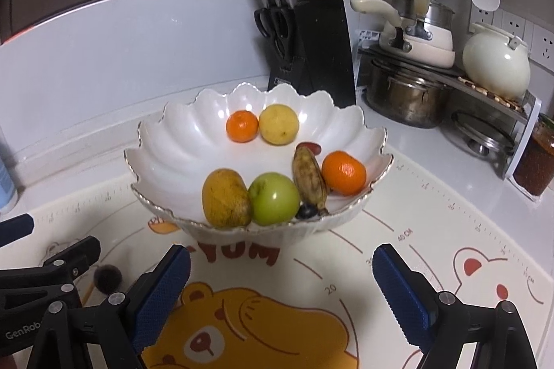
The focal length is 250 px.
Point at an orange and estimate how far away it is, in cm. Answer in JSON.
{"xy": [343, 173], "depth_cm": 23.1}
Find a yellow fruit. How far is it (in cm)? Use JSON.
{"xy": [278, 124], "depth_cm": 31.4}
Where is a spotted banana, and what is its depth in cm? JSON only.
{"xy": [310, 179], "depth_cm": 24.9}
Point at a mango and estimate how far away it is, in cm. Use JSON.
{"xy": [226, 198], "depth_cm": 19.3}
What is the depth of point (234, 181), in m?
0.20
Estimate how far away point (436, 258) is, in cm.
20.8
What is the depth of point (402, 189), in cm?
29.6
